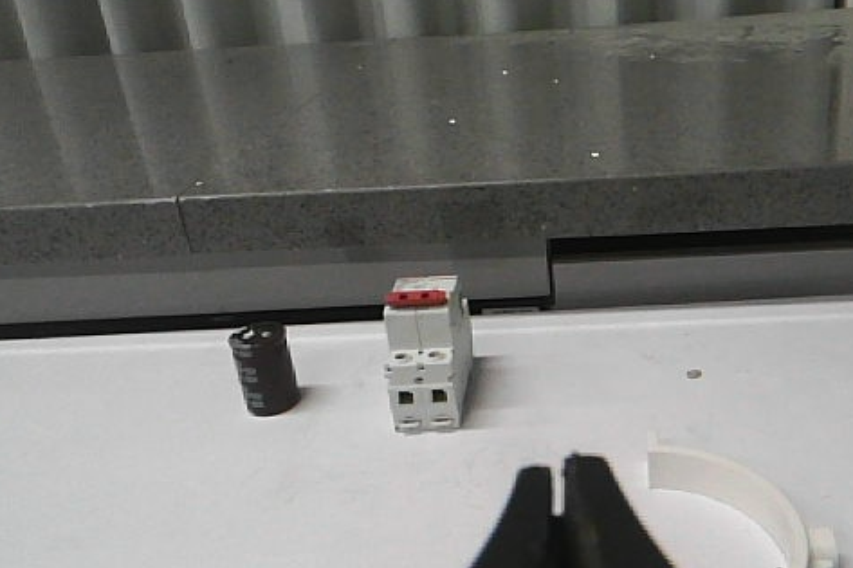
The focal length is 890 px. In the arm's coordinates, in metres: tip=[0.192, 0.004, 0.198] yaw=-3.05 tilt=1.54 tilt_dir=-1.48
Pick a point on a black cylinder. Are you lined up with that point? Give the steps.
Black cylinder: at (264, 370)
Spot straight below the gripper: below the picture
Error right in the picture ≈ -0.177 m
Error up in the picture ≈ 0.344 m
Picture right, in the arm's axes = (cos(yaw), sin(yaw)) = (cos(-3.05), sin(-3.05)) = (-0.996, -0.091)
Picture up, in the arm's axes = (-sin(yaw), cos(yaw)) = (0.091, -0.996)
Move = error right · picture right + error up · picture up = -0.177 · (-0.996, -0.091) + 0.344 · (0.091, -0.996) = (0.208, -0.327) m
Target = tip + move = (0.192, 0.004) + (0.208, -0.327) = (0.400, -0.323) m
Length of the move = √(0.208² + (-0.327)²) = 0.388 m
Lined up (within 0.02 m)? 0.388 ≥ 0.02, so no
